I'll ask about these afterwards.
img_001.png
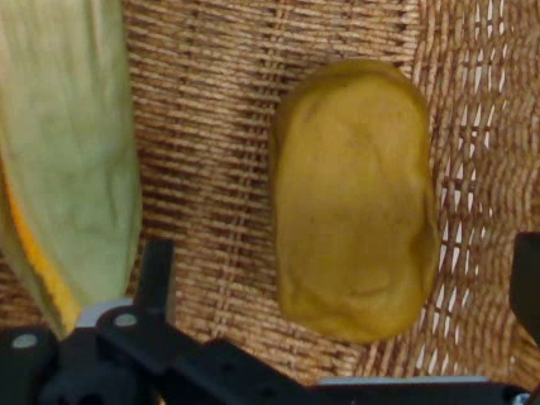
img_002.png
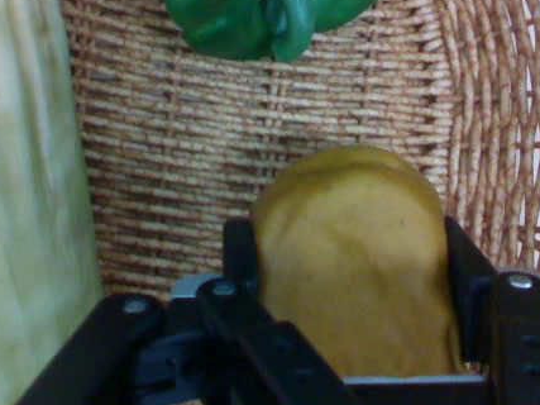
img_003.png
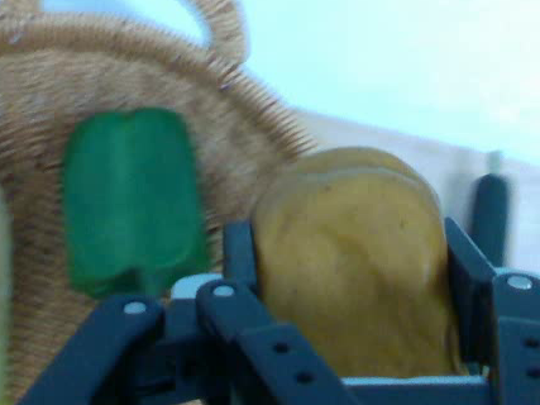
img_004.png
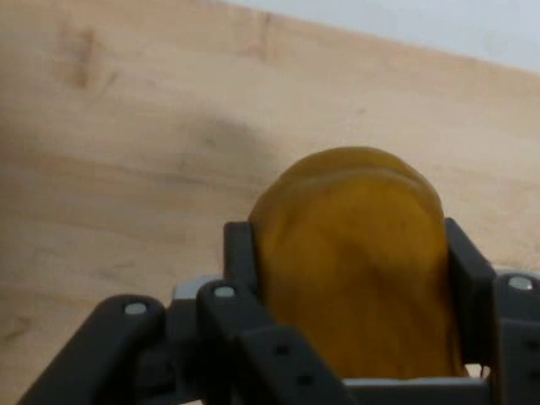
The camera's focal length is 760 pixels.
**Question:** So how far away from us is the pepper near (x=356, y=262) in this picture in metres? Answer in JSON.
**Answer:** {"estimate_m": 0.171}

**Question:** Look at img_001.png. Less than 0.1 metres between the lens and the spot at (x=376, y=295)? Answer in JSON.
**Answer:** {"estimate": false}

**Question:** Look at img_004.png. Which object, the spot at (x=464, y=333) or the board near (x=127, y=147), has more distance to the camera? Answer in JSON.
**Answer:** {"estimate": "board near (x=127, y=147)"}

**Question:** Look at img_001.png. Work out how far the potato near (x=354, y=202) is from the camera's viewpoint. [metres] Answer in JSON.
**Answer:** {"estimate_m": 0.240}

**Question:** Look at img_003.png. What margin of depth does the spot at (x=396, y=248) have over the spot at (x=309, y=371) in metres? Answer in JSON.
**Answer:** {"estimate_m": 0.058}

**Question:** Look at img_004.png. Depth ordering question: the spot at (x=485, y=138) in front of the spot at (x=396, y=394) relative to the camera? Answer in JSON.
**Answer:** {"estimate": false}

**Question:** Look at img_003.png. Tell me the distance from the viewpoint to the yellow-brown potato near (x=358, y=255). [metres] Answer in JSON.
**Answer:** {"estimate_m": 0.168}

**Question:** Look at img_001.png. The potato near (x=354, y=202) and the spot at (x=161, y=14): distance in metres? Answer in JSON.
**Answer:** {"estimate_m": 0.113}

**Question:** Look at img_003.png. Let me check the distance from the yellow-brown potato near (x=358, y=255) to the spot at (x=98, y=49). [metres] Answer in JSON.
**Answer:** {"estimate_m": 0.210}

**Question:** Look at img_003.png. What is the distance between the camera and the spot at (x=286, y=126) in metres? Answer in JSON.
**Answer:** {"estimate_m": 0.325}

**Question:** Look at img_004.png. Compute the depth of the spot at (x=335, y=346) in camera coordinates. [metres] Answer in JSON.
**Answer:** {"estimate_m": 0.164}

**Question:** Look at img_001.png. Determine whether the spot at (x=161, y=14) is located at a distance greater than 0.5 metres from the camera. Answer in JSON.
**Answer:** {"estimate": false}

